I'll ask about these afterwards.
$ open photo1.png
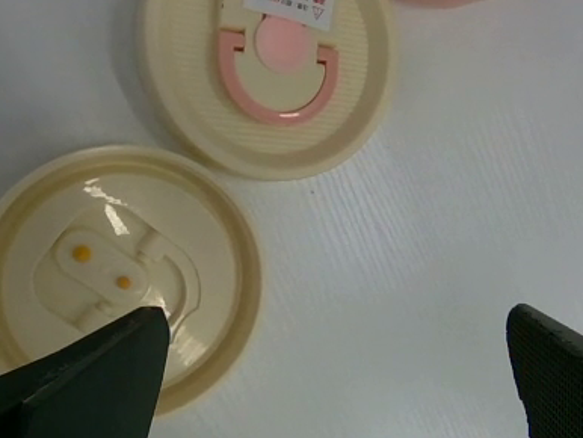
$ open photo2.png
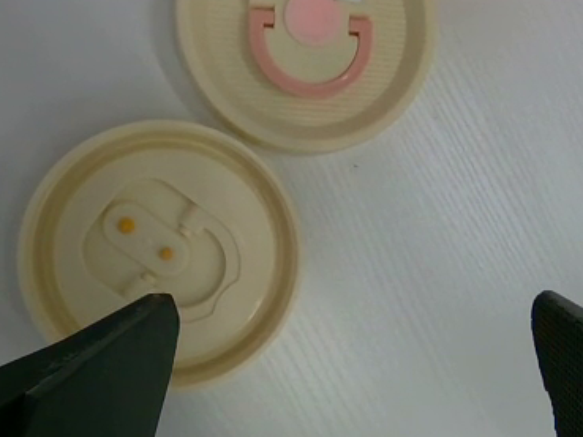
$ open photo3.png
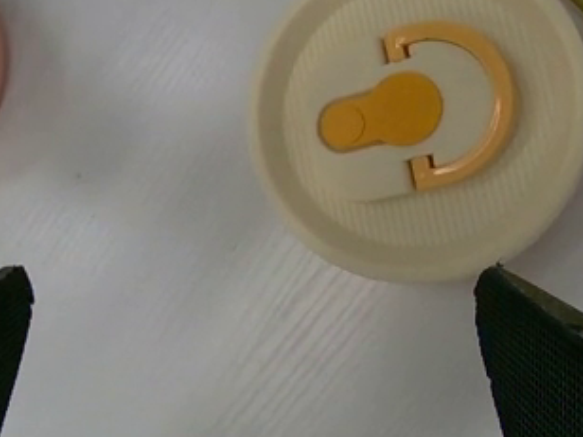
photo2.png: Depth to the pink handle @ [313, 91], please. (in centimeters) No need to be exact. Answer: The estimated depth of the pink handle @ [313, 91] from the camera is 27 cm.
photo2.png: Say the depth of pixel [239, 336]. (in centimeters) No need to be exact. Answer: Along the camera's viewing axis, pixel [239, 336] is 28 cm out.
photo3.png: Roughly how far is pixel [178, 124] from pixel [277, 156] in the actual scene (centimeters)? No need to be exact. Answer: The distance from pixel [178, 124] to pixel [277, 156] is 10 cm.
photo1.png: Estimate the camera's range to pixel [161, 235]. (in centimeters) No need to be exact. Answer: The image puts pixel [161, 235] at a depth of 25 cm.
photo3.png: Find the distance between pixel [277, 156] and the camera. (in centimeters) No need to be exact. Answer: Pixel [277, 156] appears at a camera distance of 26 cm.
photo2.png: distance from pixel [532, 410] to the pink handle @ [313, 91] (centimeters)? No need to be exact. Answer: The segment joining pixel [532, 410] and the pink handle @ [313, 91] has a length of 20 cm.
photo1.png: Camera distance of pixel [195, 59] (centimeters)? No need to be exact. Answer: The camera sees pixel [195, 59] at a depth of 25 cm.
